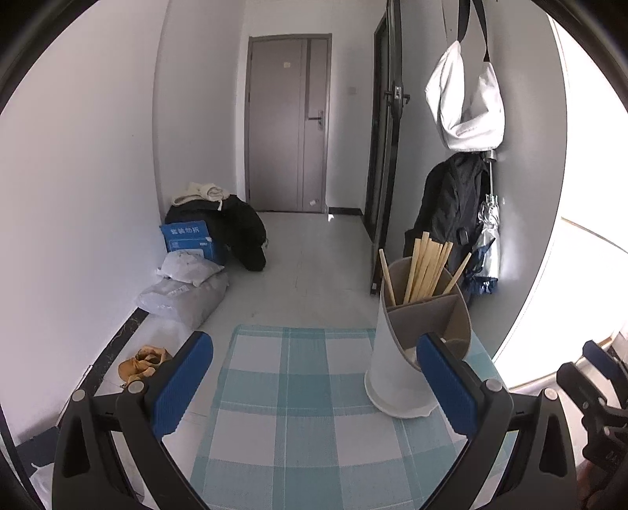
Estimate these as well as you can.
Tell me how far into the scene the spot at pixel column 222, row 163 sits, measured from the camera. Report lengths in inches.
75.0 inches
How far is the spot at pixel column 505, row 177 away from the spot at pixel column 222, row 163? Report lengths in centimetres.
208.5 centimetres
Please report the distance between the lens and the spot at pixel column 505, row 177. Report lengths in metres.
0.401 metres
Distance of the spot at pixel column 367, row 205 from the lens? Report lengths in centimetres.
223.4 centimetres
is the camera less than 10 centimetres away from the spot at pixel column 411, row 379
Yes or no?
no
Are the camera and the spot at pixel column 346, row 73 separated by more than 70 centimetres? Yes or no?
yes
